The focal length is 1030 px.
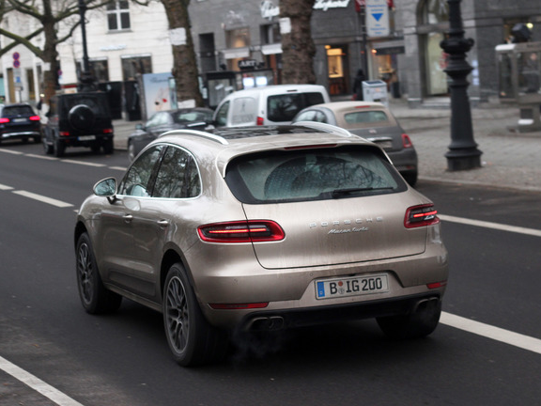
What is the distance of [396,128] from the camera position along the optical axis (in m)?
17.3

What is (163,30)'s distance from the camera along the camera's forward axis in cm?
7277

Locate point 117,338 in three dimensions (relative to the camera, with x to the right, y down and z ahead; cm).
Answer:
(-112, 99, 754)

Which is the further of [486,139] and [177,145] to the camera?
[486,139]

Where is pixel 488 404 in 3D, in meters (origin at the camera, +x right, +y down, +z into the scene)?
(1.16, 1.07, 5.43)

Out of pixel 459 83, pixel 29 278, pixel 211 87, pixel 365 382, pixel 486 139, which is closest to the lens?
pixel 365 382

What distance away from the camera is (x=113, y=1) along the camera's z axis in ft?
157

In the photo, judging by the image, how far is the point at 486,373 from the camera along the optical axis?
6072mm

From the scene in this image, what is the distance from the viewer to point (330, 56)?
164 ft

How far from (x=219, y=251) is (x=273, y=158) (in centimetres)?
77

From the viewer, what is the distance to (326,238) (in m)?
6.10

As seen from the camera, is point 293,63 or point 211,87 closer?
point 293,63

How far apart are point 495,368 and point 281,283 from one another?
140 centimetres

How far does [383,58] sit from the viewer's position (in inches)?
1927

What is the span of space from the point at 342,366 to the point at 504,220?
6.84 m

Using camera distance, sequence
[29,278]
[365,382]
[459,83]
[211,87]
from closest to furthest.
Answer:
[365,382], [29,278], [459,83], [211,87]

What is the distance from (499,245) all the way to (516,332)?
12.8ft

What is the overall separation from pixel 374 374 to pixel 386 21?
65.0 feet

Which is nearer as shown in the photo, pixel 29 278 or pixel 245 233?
pixel 245 233

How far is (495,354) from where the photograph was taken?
6520 mm

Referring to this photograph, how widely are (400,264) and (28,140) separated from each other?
38891 mm

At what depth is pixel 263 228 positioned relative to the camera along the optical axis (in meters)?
6.07

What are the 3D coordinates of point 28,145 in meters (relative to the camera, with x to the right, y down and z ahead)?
(-9.19, -2.19, 39.13)
